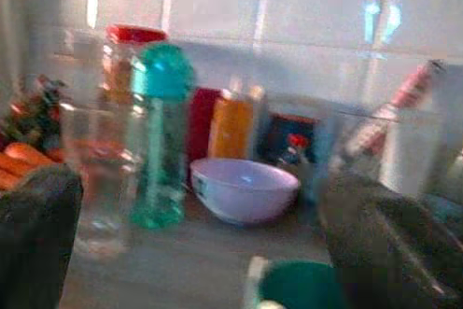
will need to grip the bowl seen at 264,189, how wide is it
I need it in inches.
5.2
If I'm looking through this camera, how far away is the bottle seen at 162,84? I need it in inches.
16.6
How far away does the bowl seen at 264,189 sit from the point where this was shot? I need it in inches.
17.9
